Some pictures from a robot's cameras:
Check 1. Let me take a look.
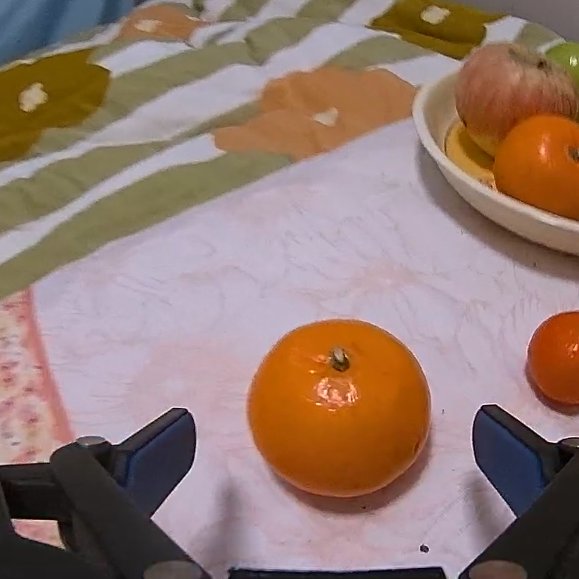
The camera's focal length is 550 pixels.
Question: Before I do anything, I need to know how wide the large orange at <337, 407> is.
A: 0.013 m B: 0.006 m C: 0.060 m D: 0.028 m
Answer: C

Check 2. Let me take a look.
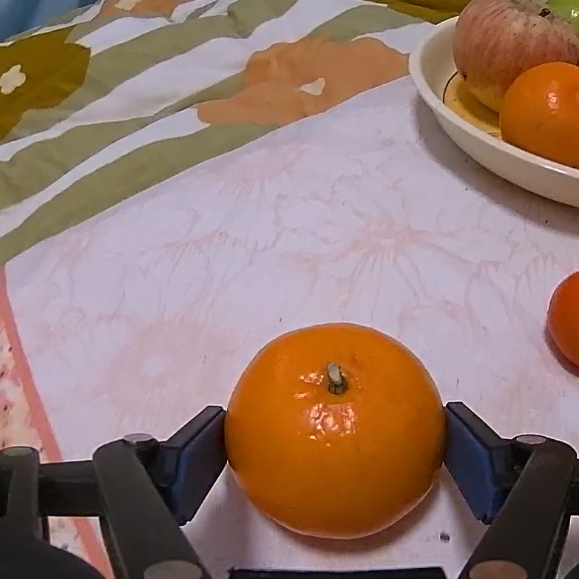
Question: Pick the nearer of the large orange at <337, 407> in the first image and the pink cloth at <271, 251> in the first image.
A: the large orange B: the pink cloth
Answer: A

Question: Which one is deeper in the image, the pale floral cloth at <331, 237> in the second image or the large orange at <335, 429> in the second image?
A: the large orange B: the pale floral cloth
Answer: B

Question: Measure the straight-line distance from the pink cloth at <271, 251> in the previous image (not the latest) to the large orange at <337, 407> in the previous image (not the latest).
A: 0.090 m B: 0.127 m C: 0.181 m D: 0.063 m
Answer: B

